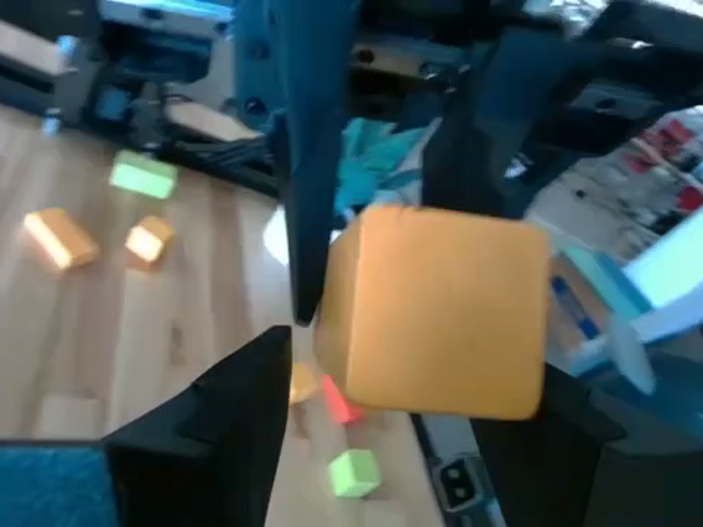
Query: After spinning the image a half circle, would the orange block at (63, 239) lie right or left of centre?
Result: right
Query: Counting the small green cube at (353, 469) and the orange block at (63, 239), how many lie further right in the image than the orange block at (63, 239): none or one?
Result: one
